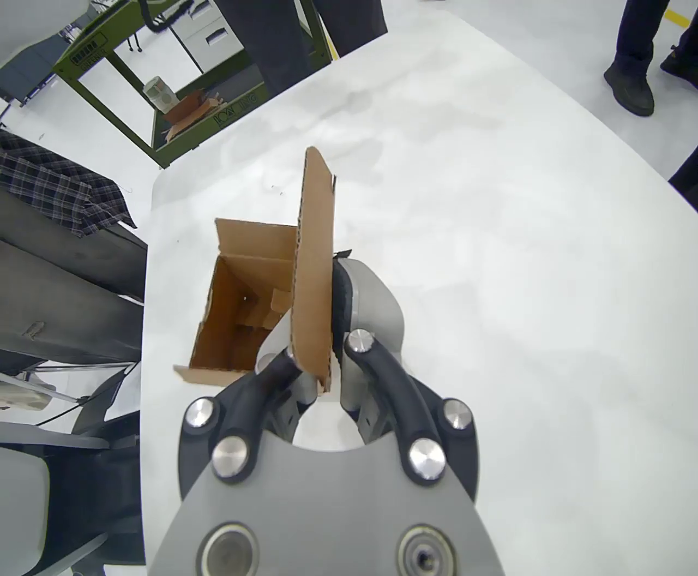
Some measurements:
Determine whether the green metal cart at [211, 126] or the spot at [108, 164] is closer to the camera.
green metal cart at [211, 126]

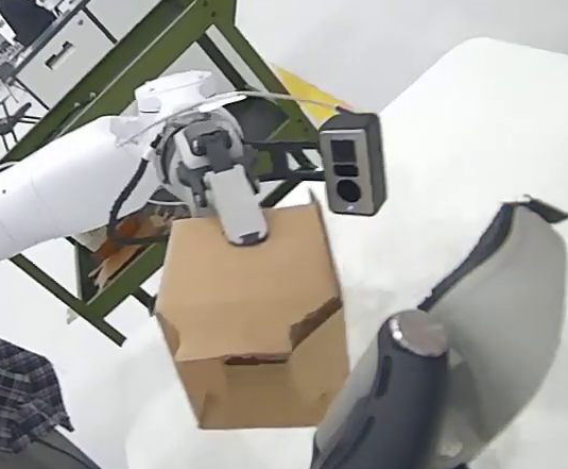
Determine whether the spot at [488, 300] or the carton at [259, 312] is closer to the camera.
spot at [488, 300]

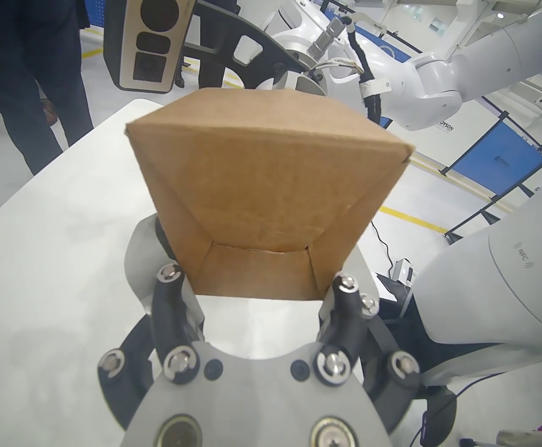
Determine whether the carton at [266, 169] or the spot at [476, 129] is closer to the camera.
carton at [266, 169]

